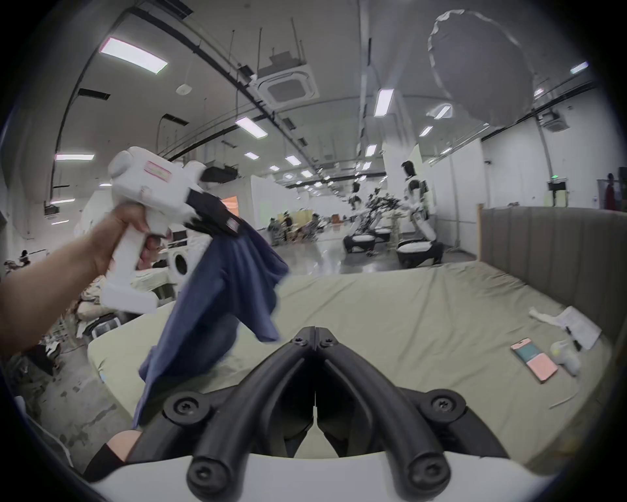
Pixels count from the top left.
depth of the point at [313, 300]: 0.811 metres
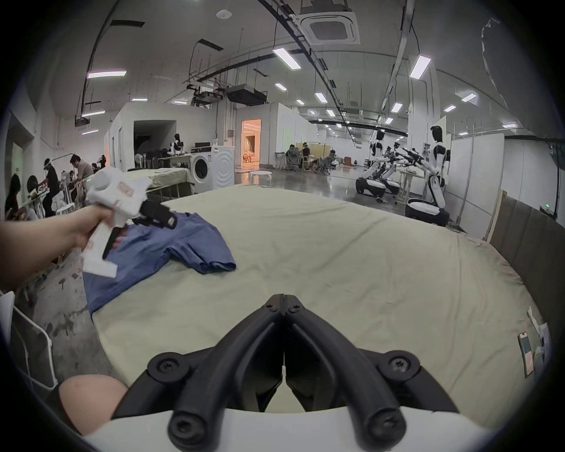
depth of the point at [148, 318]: 0.190 metres
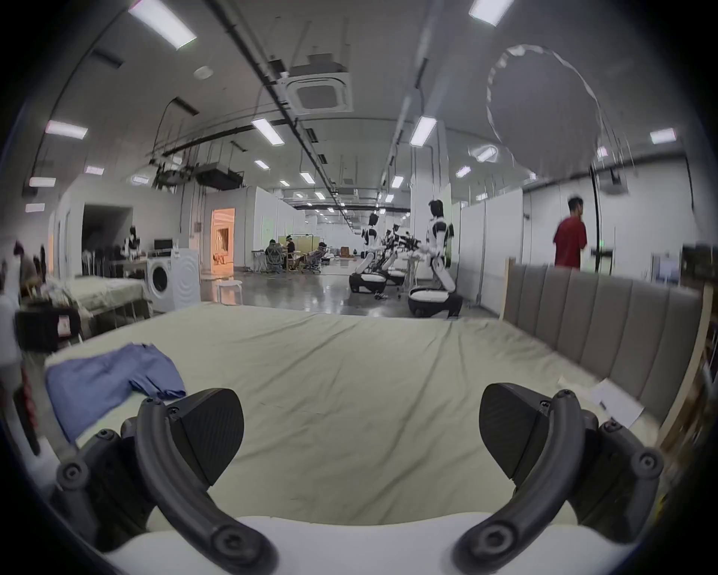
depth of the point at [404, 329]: 0.955 metres
